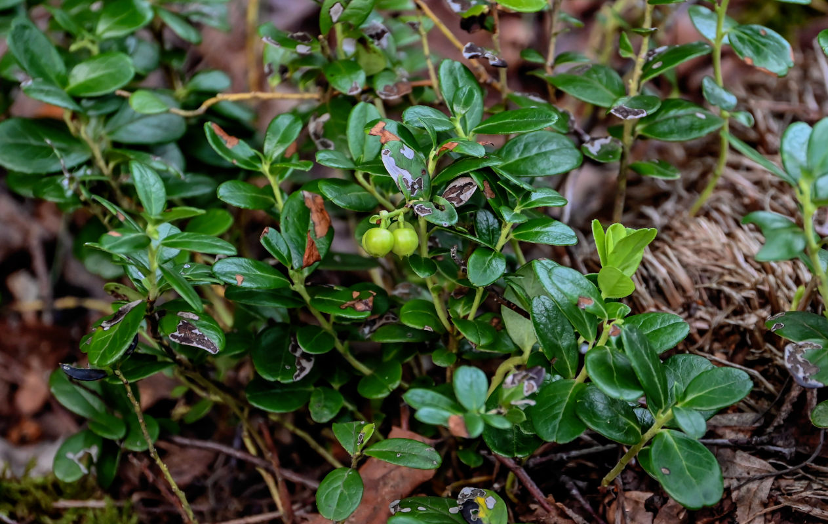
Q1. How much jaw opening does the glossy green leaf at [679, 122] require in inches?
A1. 0.4 inches.

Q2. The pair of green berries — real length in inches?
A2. 0.5 inches.

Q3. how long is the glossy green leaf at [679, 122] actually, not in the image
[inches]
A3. 0.9 inches.

